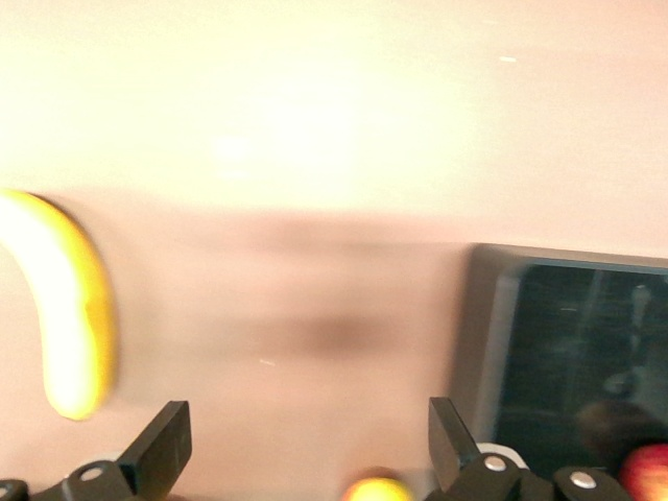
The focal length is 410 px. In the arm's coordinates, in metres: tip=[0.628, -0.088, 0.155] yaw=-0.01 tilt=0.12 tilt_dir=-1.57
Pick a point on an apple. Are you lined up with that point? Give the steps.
Apple: pixel (649, 470)
Where the gripper would land: (323, 290)
Offset right in the image ~ 0.265 m
Offset up in the image ~ -0.151 m
Image right, in the arm's axes = (cos(yaw), sin(yaw)) = (cos(-0.01), sin(-0.01)) = (1.000, -0.010)
Image up, in the arm's axes = (-sin(yaw), cos(yaw)) = (0.010, 1.000)
Move = offset right * image right + offset up * image up = 0.265 * (1.000, -0.010) + (-0.151) * (0.010, 1.000) = (0.263, -0.154) m
Goal = tip + move = (0.628, -0.088) + (0.263, -0.154) = (0.891, -0.242) m
Distance to move = sqrt(0.263**2 + (-0.154)**2) = 0.305 m
Lined up (within 0.02 m)? 0.305 >= 0.02, so no
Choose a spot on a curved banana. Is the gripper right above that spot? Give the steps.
Curved banana: pixel (69, 313)
Where the gripper would land: (323, 290)
Offset right in the image ~ -0.182 m
Offset up in the image ~ -0.004 m
Image right, in the arm's axes = (cos(yaw), sin(yaw)) = (cos(-0.01), sin(-0.01)) = (1.000, -0.010)
Image up, in the arm's axes = (-sin(yaw), cos(yaw)) = (0.010, 1.000)
Move = offset right * image right + offset up * image up = -0.182 * (1.000, -0.010) + (-0.004) * (0.010, 1.000) = (-0.182, -0.002) m
Goal = tip + move = (0.628, -0.088) + (-0.182, -0.002) = (0.446, -0.090) m
Distance to move = sqrt((-0.182)**2 + (-0.002)**2) = 0.182 m
Lined up (within 0.02 m)? 0.182 >= 0.02, so no
